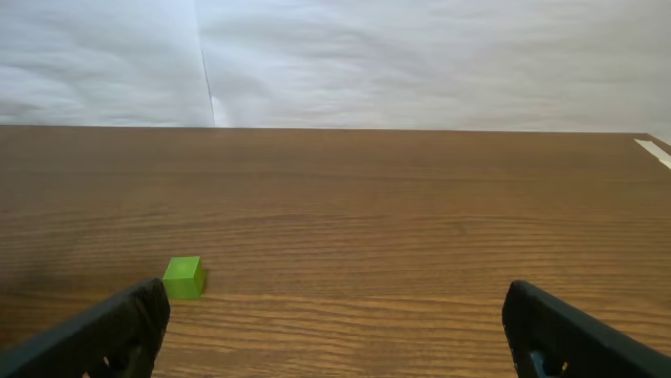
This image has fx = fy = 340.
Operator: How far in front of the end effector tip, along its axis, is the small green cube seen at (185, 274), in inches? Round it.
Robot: Around 5 in forward.
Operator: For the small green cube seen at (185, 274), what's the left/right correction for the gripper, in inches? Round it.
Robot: 6 in left to line up with the small green cube seen at (185, 274).
